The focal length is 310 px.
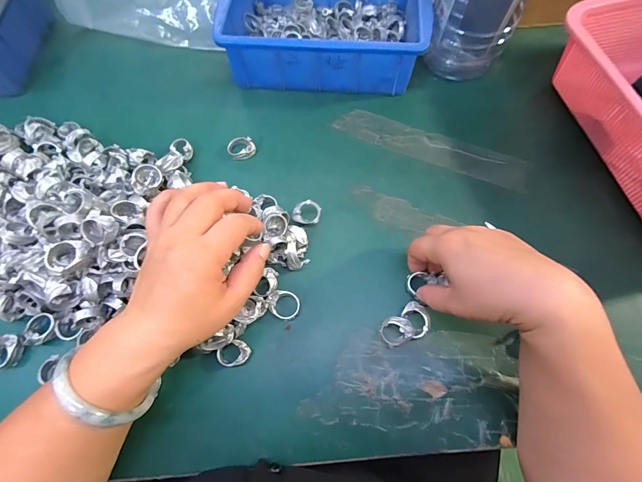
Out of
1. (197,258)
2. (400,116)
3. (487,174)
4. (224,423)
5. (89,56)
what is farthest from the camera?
(89,56)

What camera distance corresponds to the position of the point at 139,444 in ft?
0.859

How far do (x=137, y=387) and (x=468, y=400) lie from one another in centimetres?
26.3

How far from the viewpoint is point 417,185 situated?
0.352 m

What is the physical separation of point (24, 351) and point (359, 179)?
37.2 centimetres

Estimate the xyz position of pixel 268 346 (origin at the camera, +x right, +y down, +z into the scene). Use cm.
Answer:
(-4.9, 9.9, 28.9)

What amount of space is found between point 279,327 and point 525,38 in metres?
0.494

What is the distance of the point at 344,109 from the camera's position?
394 mm

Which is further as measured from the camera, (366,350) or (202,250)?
(366,350)

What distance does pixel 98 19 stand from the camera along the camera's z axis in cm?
46.1

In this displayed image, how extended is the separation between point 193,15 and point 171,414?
462 mm

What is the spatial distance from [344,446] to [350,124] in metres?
0.341

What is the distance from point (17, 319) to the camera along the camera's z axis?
0.959 ft

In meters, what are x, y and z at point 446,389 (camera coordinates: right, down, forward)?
(0.111, 0.131, 0.273)

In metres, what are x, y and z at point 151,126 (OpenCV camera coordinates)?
(-0.220, -0.148, 0.399)

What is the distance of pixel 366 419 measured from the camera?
0.266 meters

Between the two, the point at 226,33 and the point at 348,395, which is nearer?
the point at 348,395

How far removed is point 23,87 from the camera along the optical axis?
40.9 cm

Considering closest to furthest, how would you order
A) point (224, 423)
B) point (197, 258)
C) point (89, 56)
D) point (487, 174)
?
point (197, 258), point (224, 423), point (487, 174), point (89, 56)

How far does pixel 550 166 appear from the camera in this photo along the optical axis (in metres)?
0.354

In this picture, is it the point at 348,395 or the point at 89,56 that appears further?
the point at 89,56

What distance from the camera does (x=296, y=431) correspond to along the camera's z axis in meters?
0.261

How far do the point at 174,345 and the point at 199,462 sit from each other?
12.7cm
